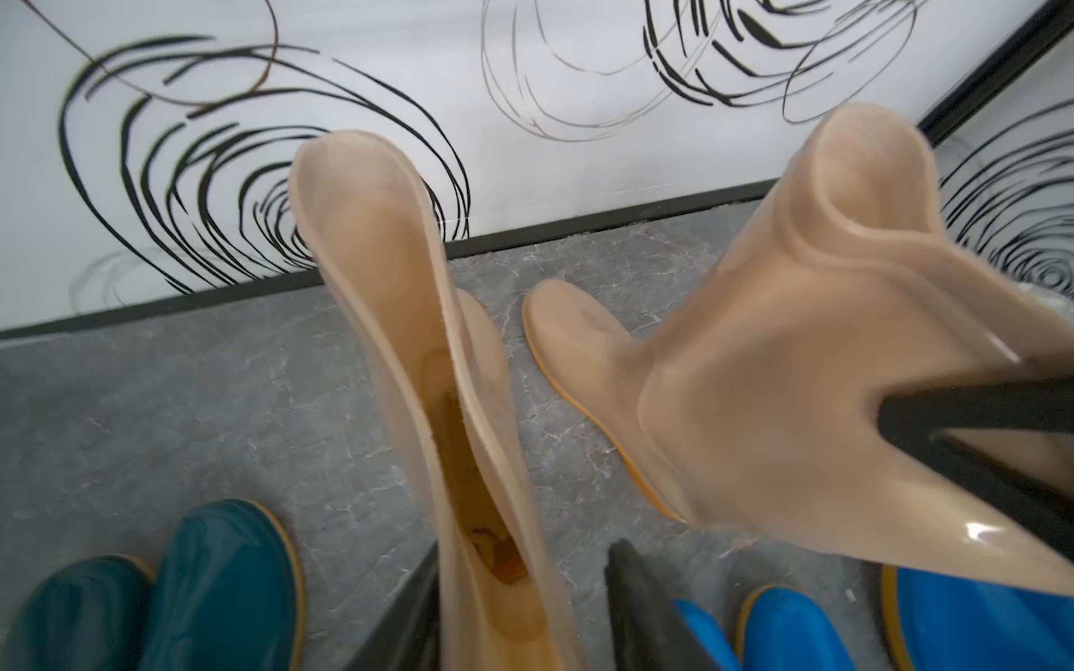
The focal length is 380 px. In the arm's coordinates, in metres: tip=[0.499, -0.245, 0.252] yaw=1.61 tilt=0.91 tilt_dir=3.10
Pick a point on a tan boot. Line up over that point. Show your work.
Tan boot: at (841, 308)
Where the gripper would land: (504, 533)
Offset right in the image ≈ 0.103 m
Offset up in the image ≈ 0.067 m
Image right, in the arm's axes = (cos(yaw), sin(yaw)) = (cos(1.61), sin(1.61)) = (-0.039, 0.999)
Image up, in the arm's axes = (-sin(yaw), cos(yaw)) = (-0.999, -0.039)
Move = offset right × image right + offset up × image up = 0.103 × (-0.039, 0.999) + 0.067 × (-0.999, -0.039) = (-0.071, 0.100) m
Goal = tip + move = (0.499, -0.245) + (-0.071, 0.100) = (0.428, -0.145) m
Distance to move = √((-0.071)² + 0.100²) = 0.123 m
Lined up to begin with (within 0.02 m)? 0.123 ≥ 0.02, so no
